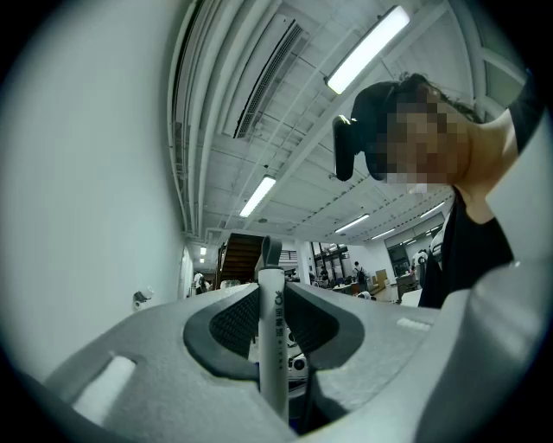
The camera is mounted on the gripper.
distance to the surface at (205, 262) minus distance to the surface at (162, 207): 9.9 ft.
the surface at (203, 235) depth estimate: 12.8 ft.
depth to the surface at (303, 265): 12.9 ft.
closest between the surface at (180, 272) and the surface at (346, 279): The surface at (180, 272).
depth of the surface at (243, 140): 5.2 ft.
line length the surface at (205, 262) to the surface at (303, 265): 11.8 ft.
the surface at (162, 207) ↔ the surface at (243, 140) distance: 4.8 ft.
